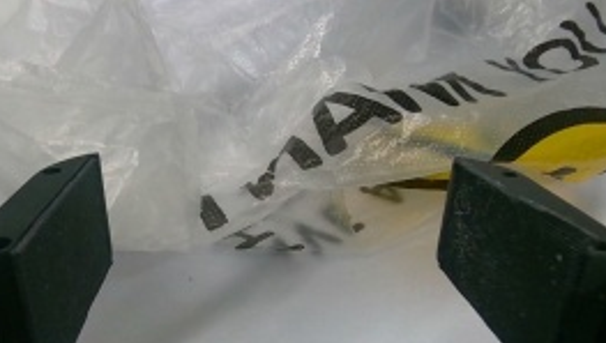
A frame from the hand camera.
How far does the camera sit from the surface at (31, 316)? approx. 6.8 cm
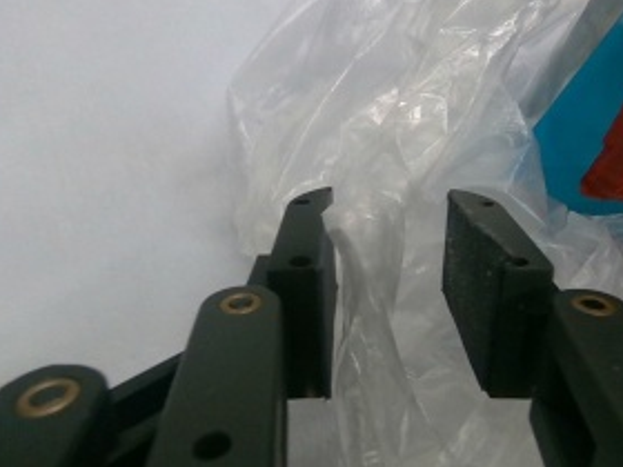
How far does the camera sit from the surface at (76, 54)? approx. 17.1 cm
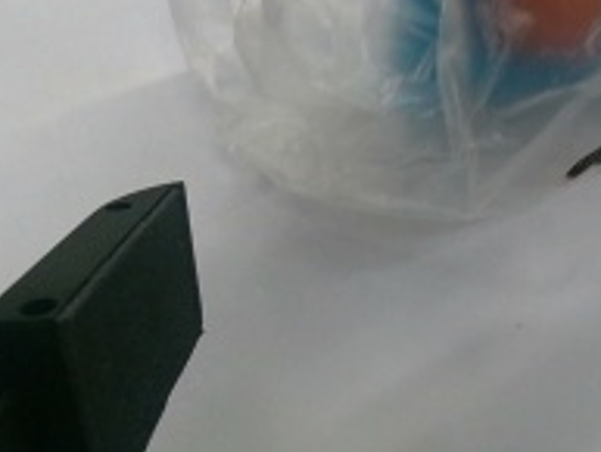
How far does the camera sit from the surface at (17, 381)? approx. 7.9 cm
